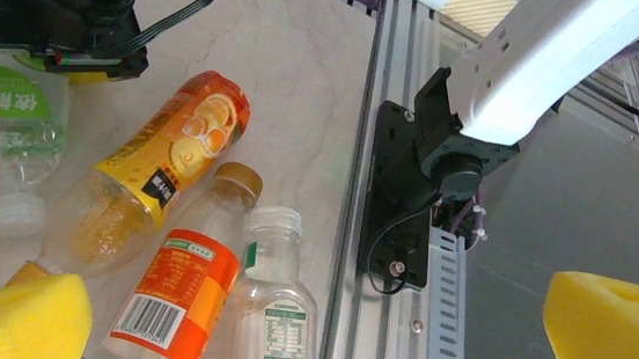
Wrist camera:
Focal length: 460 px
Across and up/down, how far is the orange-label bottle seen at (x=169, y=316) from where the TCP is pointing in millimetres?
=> left 85 mm / down 144 mm
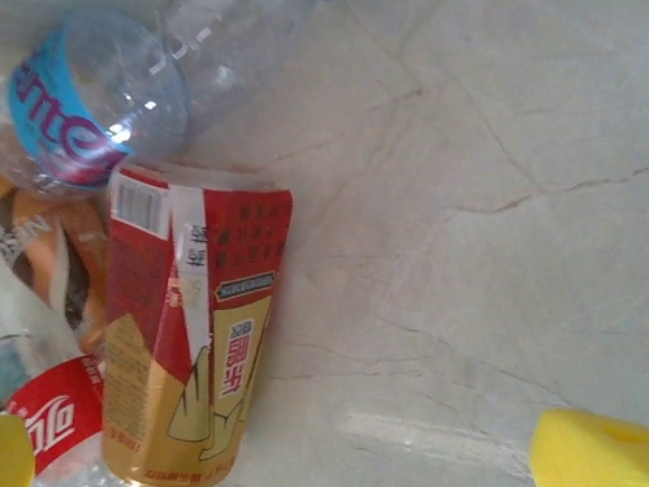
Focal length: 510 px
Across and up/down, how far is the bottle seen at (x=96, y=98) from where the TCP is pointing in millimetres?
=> left 73 mm / up 35 mm
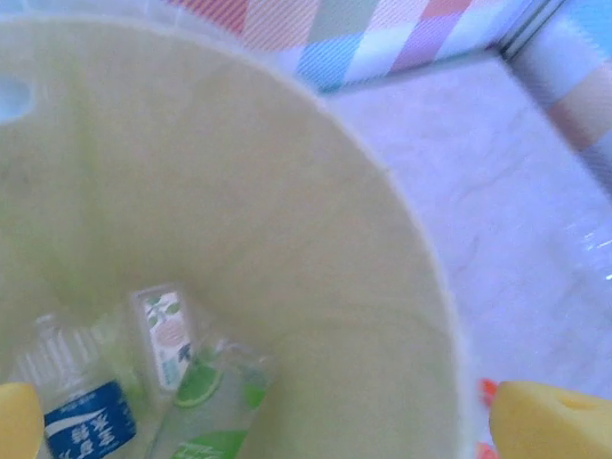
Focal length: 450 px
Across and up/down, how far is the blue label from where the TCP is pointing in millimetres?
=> left 131 mm / down 198 mm
